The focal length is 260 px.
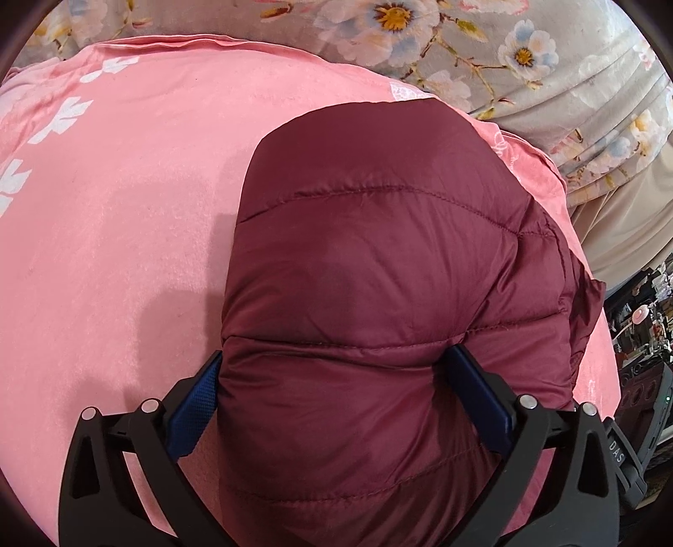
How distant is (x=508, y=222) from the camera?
10.8 centimetres

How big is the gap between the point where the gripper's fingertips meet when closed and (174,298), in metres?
0.097

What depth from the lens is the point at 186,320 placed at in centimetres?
12.8

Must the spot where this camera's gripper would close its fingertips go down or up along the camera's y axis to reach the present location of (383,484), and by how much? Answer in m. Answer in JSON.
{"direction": "down", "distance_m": 0.044}

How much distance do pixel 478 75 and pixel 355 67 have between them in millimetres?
268

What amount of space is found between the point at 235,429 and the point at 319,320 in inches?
2.20

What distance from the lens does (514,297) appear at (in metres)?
0.100

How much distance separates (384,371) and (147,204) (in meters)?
0.192

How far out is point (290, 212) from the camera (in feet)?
0.316

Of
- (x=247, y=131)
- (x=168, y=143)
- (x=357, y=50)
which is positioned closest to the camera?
(x=168, y=143)

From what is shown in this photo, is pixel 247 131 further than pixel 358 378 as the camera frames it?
Yes

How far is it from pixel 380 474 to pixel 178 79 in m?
0.440

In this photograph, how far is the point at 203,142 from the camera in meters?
0.199

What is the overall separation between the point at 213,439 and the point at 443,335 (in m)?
0.120

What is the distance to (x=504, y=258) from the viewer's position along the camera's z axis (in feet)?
0.338

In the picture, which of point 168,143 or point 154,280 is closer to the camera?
point 154,280

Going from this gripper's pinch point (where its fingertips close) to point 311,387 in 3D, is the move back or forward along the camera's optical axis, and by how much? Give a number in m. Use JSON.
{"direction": "back", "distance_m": 0.052}

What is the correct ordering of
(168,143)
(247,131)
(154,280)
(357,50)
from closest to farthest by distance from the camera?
(154,280) → (168,143) → (247,131) → (357,50)

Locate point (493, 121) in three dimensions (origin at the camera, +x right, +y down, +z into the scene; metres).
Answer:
(0.374, -0.361, 0.456)

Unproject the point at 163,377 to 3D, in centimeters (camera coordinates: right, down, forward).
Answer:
(-9.1, 5.5, 10.6)

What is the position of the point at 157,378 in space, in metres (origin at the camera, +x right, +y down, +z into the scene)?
(-0.094, 0.055, 0.104)

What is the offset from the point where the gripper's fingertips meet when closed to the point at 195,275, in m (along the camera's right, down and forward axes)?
(-0.086, -0.033, 0.012)

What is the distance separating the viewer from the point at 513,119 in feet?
1.417

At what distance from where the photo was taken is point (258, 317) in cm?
8.7

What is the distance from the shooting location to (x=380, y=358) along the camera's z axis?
0.085 metres

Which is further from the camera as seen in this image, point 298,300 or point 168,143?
point 168,143
